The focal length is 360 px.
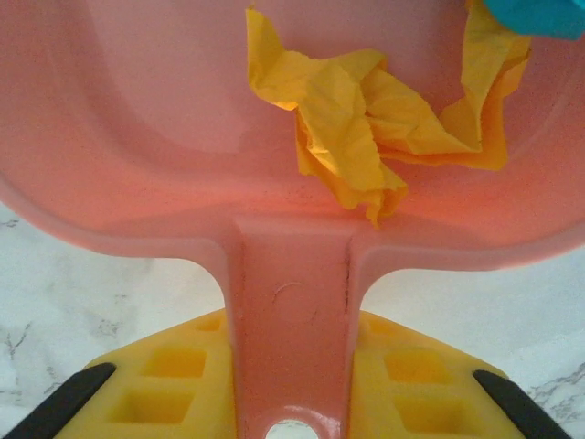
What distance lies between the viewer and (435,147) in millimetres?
81

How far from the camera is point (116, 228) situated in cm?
7.2

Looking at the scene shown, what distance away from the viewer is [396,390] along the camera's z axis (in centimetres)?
6.0

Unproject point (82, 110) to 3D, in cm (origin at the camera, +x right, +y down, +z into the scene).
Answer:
(-5.3, -2.8, 9.1)

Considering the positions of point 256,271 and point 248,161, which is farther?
point 248,161

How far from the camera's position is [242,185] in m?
0.095

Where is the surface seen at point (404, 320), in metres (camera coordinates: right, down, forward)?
(0.036, 0.032, 0.113)

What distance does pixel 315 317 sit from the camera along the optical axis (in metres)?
0.072

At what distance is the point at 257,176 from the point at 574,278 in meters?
0.098

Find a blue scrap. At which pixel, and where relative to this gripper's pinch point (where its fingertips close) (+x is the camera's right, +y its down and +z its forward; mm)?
(539, 14), offset (50, -71, -23)

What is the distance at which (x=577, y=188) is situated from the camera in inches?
2.66

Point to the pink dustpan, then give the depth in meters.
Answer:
(137,137), 0.095 meters

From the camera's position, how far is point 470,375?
6.1 cm

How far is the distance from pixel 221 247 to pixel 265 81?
0.123 feet

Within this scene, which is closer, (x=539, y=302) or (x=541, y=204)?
(x=541, y=204)

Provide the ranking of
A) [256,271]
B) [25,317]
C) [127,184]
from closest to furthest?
1. [256,271]
2. [127,184]
3. [25,317]

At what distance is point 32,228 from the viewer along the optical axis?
10.9 cm

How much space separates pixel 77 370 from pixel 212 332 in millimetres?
83

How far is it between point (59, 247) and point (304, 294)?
0.085m
